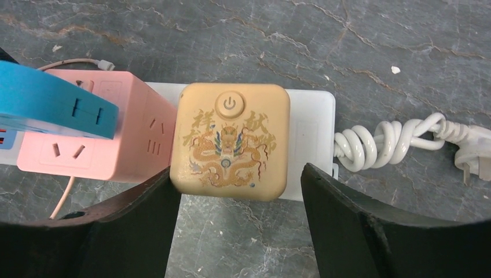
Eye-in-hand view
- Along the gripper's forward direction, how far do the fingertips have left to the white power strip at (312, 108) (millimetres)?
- roughly 45 millimetres
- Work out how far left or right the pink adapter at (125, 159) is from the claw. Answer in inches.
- left: 2.4 inches
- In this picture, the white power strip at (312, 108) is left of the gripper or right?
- right
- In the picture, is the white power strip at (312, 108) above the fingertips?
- yes
